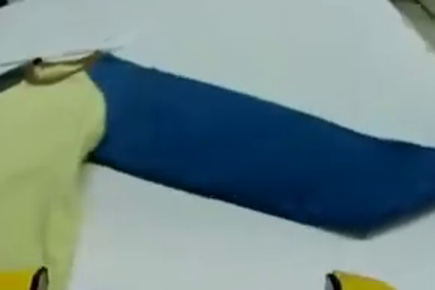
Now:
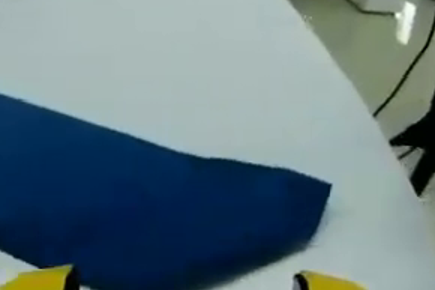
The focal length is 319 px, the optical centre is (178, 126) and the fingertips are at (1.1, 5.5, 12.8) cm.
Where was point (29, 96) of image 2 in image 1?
[196, 75]
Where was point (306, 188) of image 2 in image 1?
out of view
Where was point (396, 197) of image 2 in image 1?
out of view
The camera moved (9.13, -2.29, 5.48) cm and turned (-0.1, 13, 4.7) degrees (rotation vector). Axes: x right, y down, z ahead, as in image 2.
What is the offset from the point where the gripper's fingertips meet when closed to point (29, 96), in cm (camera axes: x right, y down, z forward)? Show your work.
In image 1: (196, 75)
Lens distortion: too large to triangulate
Depth by eye ≈ 29.5 cm
Right of the camera ≈ -15.0 cm
Down from the camera ≈ -3.0 cm
Offset = (right, down, depth) - fingertips = (-15.0, -3.0, 29.5) - (1.1, 5.5, 12.8) = (-16.1, -8.5, 16.7) cm
Between the fingers? no
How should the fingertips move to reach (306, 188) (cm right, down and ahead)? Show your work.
In image 1: out of view, so can't triangulate
Depth by eye ≈ 16.4 cm
Right of the camera ≈ 7.1 cm
Down from the camera ≈ 3.4 cm
Offset = (right, down, depth) - fingertips = (7.1, 3.4, 16.4) - (1.1, 5.5, 12.8) = (6.0, -2.1, 3.6) cm
Between the fingers? no
